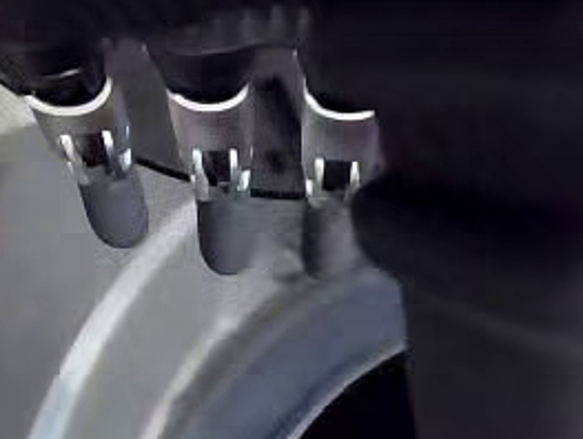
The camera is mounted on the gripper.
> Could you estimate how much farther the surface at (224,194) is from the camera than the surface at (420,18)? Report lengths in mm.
112
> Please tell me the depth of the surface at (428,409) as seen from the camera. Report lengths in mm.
75
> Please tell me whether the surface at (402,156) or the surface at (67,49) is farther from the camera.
surface at (67,49)
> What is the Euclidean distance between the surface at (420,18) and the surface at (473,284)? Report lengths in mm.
25
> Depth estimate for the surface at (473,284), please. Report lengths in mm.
62
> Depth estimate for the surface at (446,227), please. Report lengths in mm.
69
